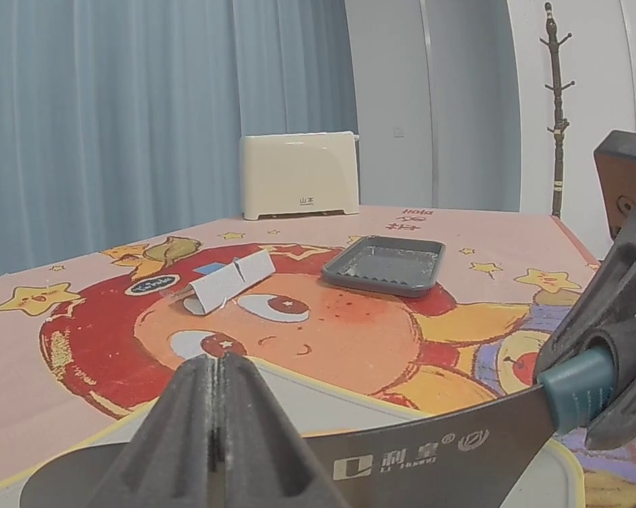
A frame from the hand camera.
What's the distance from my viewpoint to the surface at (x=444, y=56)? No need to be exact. 8 feet.
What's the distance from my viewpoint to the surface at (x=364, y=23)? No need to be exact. 8 feet.
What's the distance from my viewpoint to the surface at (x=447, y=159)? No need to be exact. 9 feet.
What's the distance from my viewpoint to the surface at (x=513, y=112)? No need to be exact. 8 feet.
